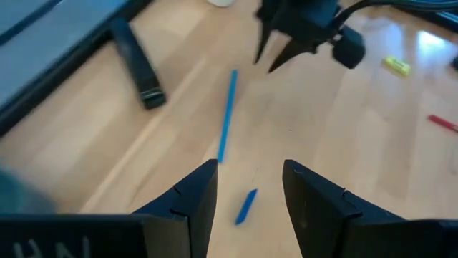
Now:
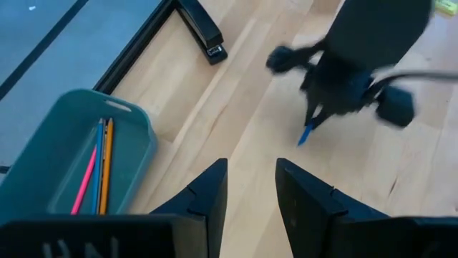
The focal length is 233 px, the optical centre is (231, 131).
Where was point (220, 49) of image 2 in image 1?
[156, 92]
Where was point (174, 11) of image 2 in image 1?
[107, 42]
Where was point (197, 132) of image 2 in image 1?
[117, 198]
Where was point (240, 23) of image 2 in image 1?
[187, 62]
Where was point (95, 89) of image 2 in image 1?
out of view
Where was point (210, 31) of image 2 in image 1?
[143, 72]
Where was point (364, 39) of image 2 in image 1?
moved
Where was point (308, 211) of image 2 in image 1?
on the gripper
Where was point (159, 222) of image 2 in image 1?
on the gripper
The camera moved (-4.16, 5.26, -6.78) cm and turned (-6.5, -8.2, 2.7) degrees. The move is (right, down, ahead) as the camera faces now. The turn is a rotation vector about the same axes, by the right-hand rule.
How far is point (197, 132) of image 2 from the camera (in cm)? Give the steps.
In image 1: (117, 198)
Lens distortion: small
Without the rotation = (117, 198) rotated by (6.5, 8.2, -2.7) degrees = (161, 171)
Shift in y = 171 - 132 = 39 px
Pixels from centre = 171 - 131 = 40 px
Depth = (focal length * move down - pixels from centre * move ahead) / shift = (233 * 5.26 - 40 * (-6.78)) / 39 = (1225.58 - (-271.2)) / 39 = 1496.78 / 39 = 38.4 cm
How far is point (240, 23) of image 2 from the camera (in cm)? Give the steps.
In image 1: (187, 62)
Lens distortion: small
Without the rotation = (187, 62) rotated by (6.5, 8.2, -2.7) degrees = (216, 35)
Shift in x = 216 - 240 = -24 px
Pixels from centre = 216 - 231 = -15 px
Depth = (focal length * move right - pixels from centre * move ahead) / shift = (233 * (-4.16) - (-15) * (-6.78)) / (-24) = (-969.28 - 101.7) / (-24) = -1070.98 / (-24) = 44.6 cm
